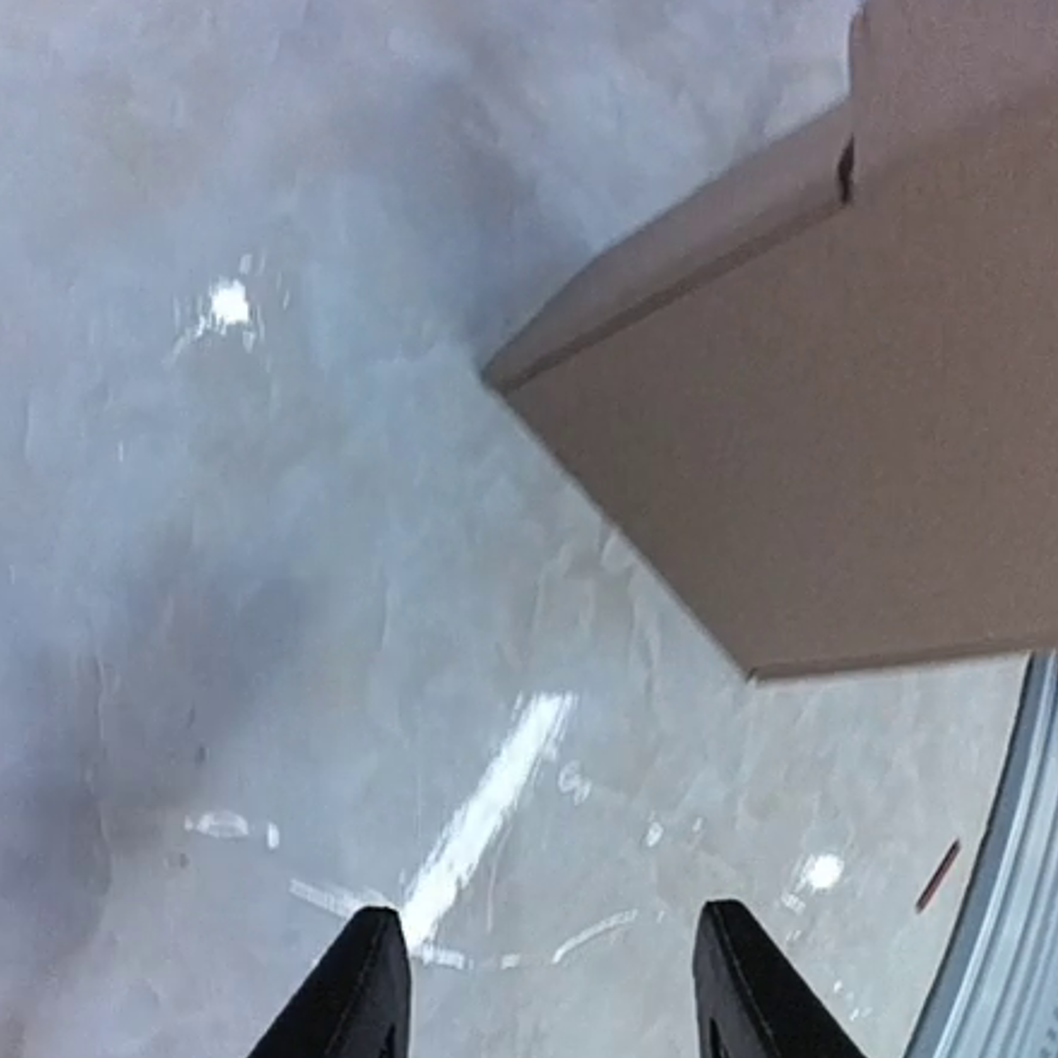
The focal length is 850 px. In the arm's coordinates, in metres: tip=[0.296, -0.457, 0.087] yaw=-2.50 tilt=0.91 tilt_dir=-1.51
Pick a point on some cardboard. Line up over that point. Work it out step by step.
Cardboard: at (965, 409)
Going straight down, the gripper lands at: (333, 867)
Gap right in the image ≈ 0.066 m
Gap up in the image ≈ 0.074 m
Image right, in the arm's axes = (cos(yaw), sin(yaw)) = (cos(-2.50), sin(-2.50)) = (-0.801, -0.598)
Image up, in the arm's axes = (-sin(yaw), cos(yaw)) = (0.598, -0.801)
Move = gap right × image right + gap up × image up = 0.066 × (-0.801, -0.598) + 0.074 × (0.598, -0.801) = (-0.009, -0.099) m
Goal = tip + move = (0.296, -0.457) + (-0.009, -0.099) = (0.287, -0.556) m
Distance to move = √((-0.009)² + (-0.099)²) = 0.099 m
Lined up before moving (within 0.02 m)? 0.099 ≥ 0.02, so no
